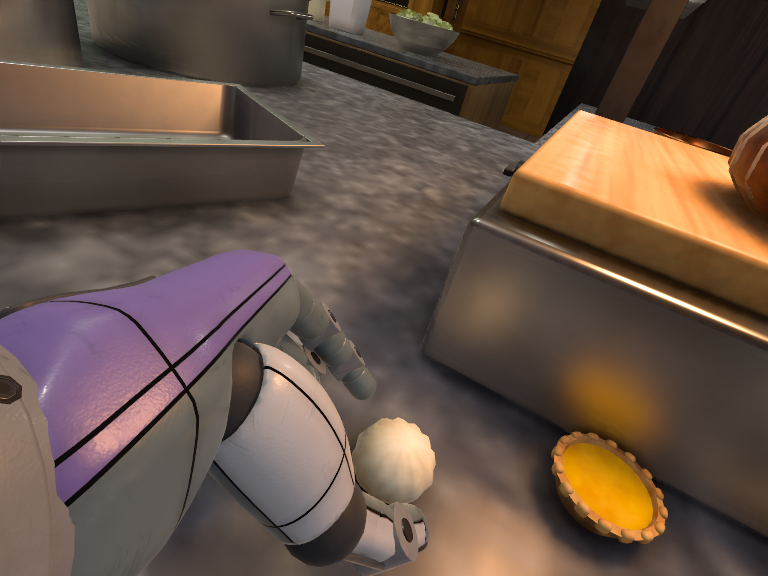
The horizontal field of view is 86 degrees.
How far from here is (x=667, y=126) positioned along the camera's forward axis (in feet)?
16.32

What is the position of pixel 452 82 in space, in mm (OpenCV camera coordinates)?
(253, -758, 1517)

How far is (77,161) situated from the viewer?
27.8 centimetres

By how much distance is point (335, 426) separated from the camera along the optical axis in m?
0.10

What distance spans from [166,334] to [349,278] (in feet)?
0.82

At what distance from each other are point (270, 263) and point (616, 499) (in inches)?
7.55

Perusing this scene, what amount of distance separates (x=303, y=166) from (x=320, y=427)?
17.30 inches

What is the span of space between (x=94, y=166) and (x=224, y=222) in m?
0.09

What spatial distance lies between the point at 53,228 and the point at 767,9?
250.96 inches

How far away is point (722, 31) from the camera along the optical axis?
4.43 meters

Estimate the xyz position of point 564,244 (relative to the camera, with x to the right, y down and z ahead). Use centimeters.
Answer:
(9.1, -2.2, 20.7)

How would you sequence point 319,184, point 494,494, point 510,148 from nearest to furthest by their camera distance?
1. point 494,494
2. point 319,184
3. point 510,148

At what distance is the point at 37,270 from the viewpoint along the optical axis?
9.75 inches

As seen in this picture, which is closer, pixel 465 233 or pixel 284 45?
pixel 465 233

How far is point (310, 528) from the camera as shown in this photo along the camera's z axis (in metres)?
0.09

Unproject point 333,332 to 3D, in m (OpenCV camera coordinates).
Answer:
(-0.022, 0.019, 0.177)

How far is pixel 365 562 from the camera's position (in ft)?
0.38

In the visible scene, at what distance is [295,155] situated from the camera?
1.230 feet

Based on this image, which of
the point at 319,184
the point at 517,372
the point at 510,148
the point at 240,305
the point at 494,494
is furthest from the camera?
the point at 510,148

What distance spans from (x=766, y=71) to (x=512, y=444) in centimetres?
627.9

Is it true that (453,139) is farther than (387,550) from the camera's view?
Yes

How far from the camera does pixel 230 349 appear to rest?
0.270 feet
